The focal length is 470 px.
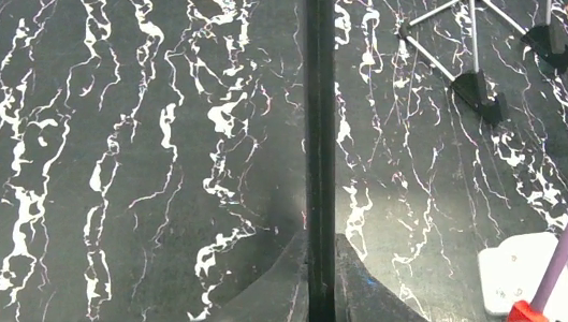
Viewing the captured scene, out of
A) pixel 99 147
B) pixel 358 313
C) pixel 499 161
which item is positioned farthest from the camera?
pixel 499 161

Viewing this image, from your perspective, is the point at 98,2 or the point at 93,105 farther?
the point at 98,2

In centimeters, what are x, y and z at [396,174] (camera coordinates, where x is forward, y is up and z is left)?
(46.6, -1.4, -11.6)

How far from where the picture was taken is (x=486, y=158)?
1.596 feet

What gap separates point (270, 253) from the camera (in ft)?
1.349

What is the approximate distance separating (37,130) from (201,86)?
0.517ft

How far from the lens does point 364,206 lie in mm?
444

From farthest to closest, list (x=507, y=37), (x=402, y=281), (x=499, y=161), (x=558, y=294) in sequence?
(x=507, y=37) > (x=499, y=161) > (x=402, y=281) > (x=558, y=294)

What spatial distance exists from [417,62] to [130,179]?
0.345 metres

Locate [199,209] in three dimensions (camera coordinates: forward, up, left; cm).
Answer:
(42.7, -4.5, 7.5)

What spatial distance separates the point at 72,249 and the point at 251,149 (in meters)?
0.180

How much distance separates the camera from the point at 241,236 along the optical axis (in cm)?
41.8

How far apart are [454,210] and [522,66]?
244 mm

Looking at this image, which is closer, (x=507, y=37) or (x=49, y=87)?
(x=49, y=87)

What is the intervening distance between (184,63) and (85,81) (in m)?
0.098

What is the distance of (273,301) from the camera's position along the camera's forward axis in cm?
8.6

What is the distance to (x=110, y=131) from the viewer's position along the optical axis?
1.511ft

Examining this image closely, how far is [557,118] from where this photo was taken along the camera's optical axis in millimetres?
526

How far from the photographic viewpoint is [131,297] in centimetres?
38.3

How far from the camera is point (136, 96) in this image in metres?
0.485

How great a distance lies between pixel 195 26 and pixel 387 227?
0.309m

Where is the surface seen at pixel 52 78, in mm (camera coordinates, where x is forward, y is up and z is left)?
(485, 80, 227)

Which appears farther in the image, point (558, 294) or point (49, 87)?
point (49, 87)
